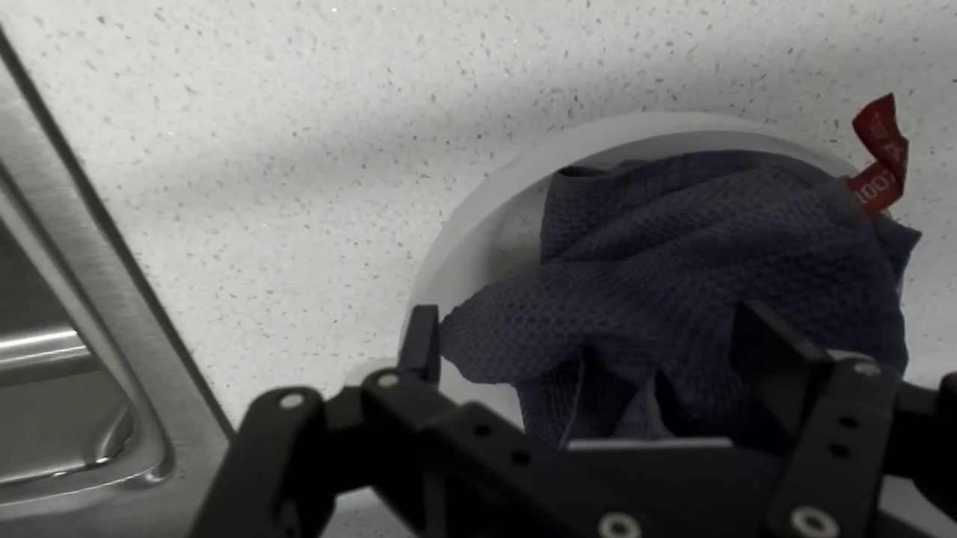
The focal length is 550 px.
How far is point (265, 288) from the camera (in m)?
0.283
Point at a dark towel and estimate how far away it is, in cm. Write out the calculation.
Position in the image: (692, 232)
Edges: (455, 308), (898, 283)
Span in the image = sqrt((898 - 455)^2 + (308 - 283)^2) = 444 px
True span ≈ 16.3 cm
Depth = focal length * true span / span in the image = 550 * 16.3 / 444 = 20.2 cm
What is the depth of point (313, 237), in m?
0.270
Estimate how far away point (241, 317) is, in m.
0.291
